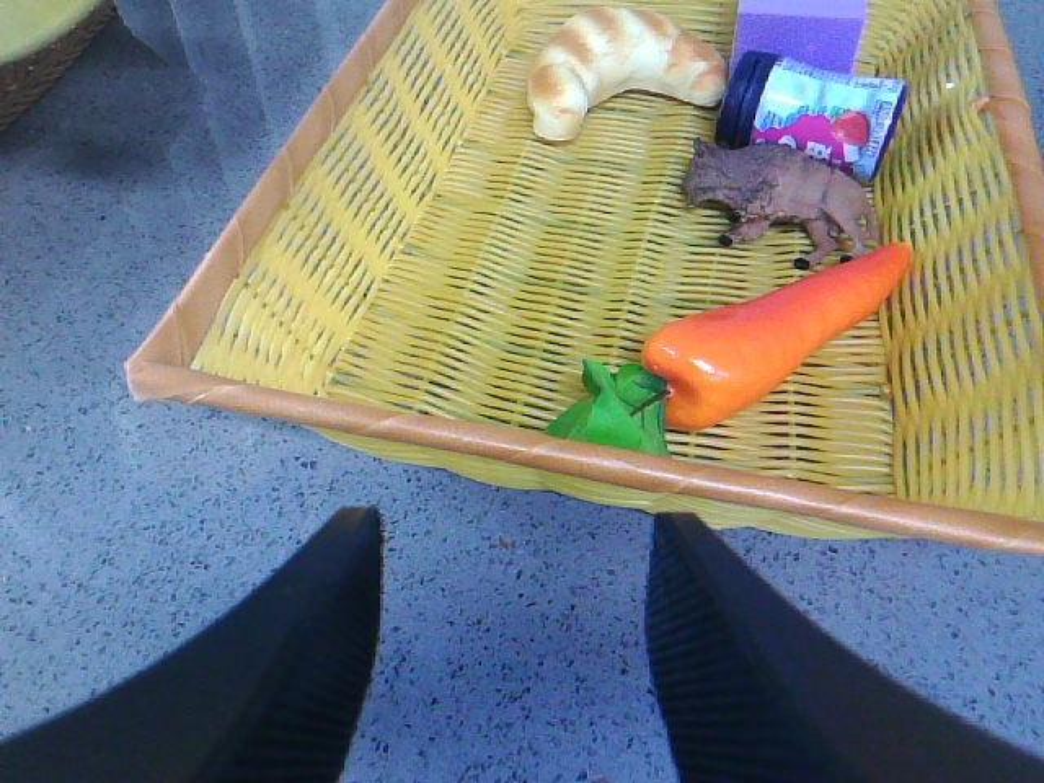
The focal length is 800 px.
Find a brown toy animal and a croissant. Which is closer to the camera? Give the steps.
Brown toy animal: at (770, 183), depth ~ 36.2 cm
Croissant: at (607, 53), depth ~ 42.0 cm
Comparison: 36.2 < 42.0
Closer to the camera: brown toy animal
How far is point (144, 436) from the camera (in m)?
0.321
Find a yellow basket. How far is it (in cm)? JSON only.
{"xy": [408, 292], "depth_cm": 35.5}
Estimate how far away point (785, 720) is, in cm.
6.7
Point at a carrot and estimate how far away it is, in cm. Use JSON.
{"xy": [720, 358], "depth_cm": 28.7}
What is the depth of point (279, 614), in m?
0.082
